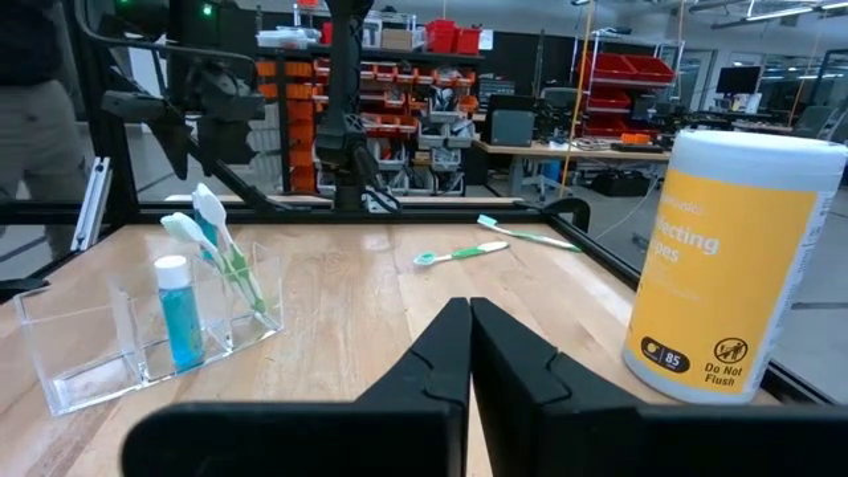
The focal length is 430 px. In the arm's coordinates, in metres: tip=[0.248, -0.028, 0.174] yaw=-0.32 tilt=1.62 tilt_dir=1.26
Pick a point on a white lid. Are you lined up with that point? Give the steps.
White lid: at (172, 266)
Going straight down, the gripper lands: below the image
Error right in the image ≈ -0.204 m
Error up in the image ≈ 0.208 m
Image right, in the arm's axes = (cos(yaw), sin(yaw)) = (cos(-0.32), sin(-0.32)) = (0.949, -0.315)
Image up, in the arm's axes = (-sin(yaw), cos(yaw)) = (0.315, 0.949)
Move = error right * image right + error up * image up = -0.204 * (0.949, -0.315) + 0.208 * (0.315, 0.949) = (-0.128, 0.262) m
New position = tip + move = (0.248, -0.028) + (-0.128, 0.262) = (0.120, 0.234) m
Length of the move = sqrt((-0.128)^2 + 0.262^2) = 0.292 m
Lined up (within 0.02 m)? 0.292 >= 0.02, so no
